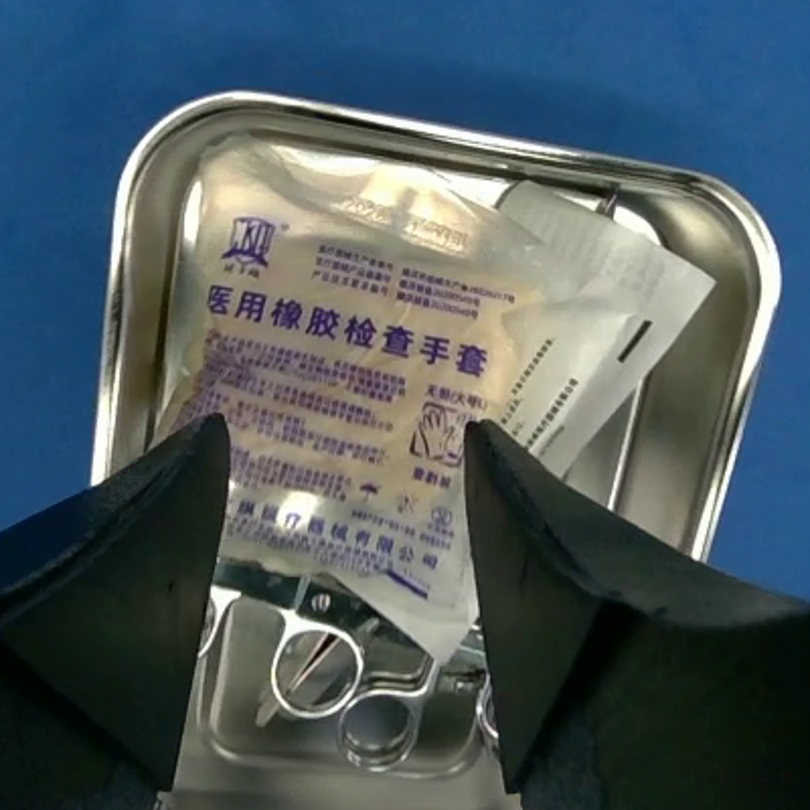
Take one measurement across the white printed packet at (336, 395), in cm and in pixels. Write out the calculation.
Physical span ~ 11.2 cm
Edge pixels: (280, 571), (409, 168)
Span in pixels = sqrt((409 - 280)**2 + (571 - 168)**2) = 423 px
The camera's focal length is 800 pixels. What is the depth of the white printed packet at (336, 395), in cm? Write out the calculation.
Distance = focal length * physical span / span in pixels = 800 * 11.2 / 423 = 21.2 cm
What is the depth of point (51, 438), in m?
0.231
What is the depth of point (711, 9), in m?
0.221
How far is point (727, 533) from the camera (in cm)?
25.6
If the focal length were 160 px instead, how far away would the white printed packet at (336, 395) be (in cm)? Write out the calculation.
Distance = focal length * physical span / span in pixels = 160 * 11.2 / 423 = 4.2 cm
